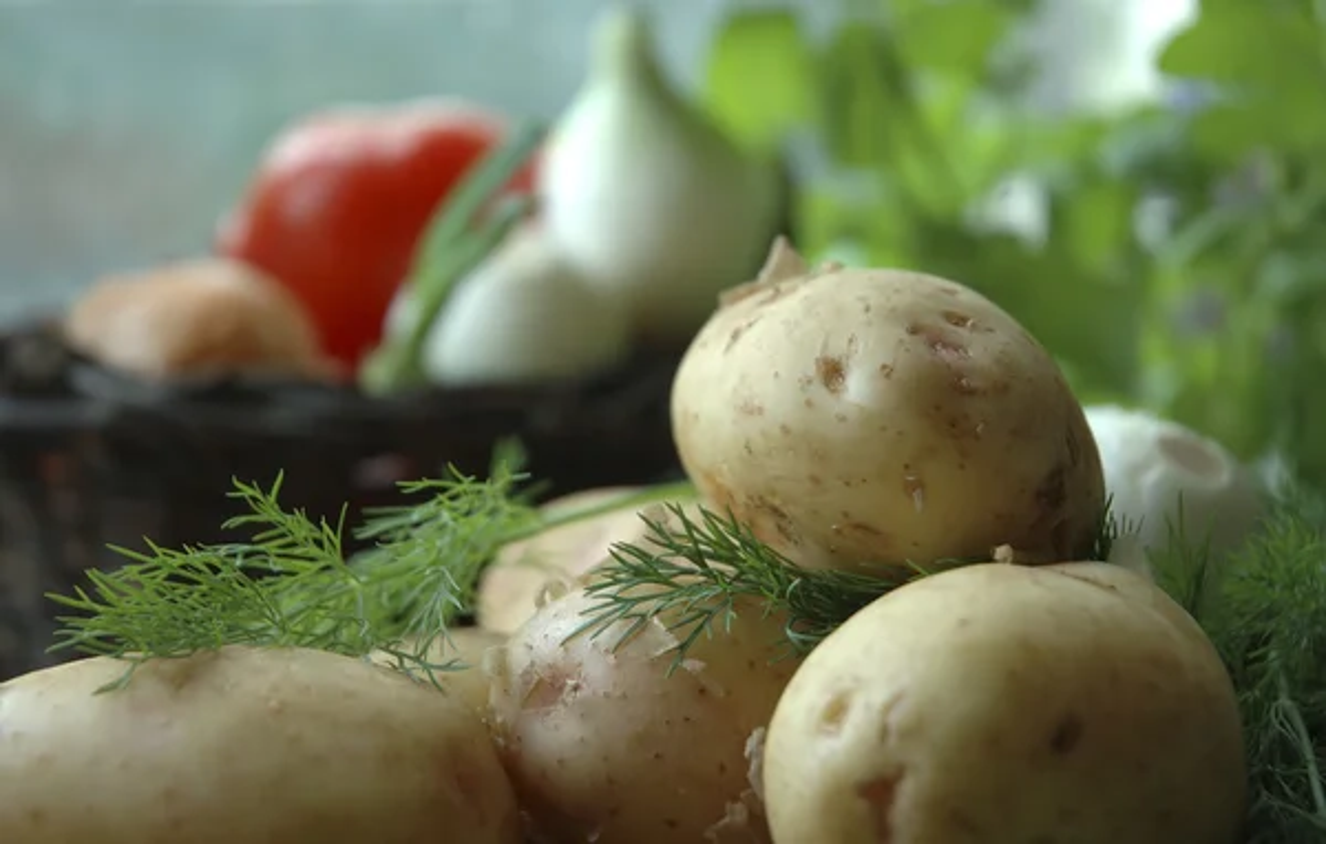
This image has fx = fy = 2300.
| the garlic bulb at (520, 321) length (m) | 0.058 |
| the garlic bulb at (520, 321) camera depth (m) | 0.562 |
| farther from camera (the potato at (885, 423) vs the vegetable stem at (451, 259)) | vegetable stem |
